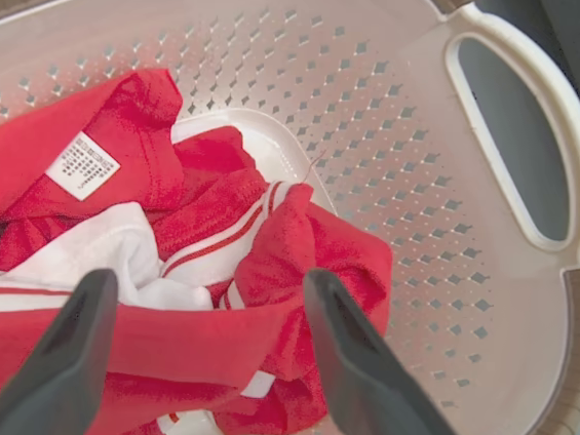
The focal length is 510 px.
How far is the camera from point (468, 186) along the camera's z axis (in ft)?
0.81

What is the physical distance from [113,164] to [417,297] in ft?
0.58

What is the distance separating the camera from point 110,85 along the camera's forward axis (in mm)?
229

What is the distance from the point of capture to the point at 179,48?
0.816 ft

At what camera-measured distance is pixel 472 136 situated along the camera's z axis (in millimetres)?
237

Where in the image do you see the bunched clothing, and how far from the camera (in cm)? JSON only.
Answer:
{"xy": [5, 193], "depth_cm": 21.1}

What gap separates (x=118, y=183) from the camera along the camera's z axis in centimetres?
23.4

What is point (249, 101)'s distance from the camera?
309 mm

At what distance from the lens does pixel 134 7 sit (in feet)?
0.68

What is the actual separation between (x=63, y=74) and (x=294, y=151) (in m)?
0.15

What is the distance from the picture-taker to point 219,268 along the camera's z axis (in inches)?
8.92

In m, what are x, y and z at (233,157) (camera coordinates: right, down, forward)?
(-0.033, -0.035, 0.292)

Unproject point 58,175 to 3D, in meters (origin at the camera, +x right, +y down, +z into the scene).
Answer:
(-0.107, -0.020, 0.223)

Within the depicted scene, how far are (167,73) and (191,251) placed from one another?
0.09m

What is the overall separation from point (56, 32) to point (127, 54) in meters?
0.04

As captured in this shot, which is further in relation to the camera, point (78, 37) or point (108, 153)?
point (108, 153)

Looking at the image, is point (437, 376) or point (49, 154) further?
point (437, 376)

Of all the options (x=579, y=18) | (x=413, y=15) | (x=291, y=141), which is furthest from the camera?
(x=579, y=18)
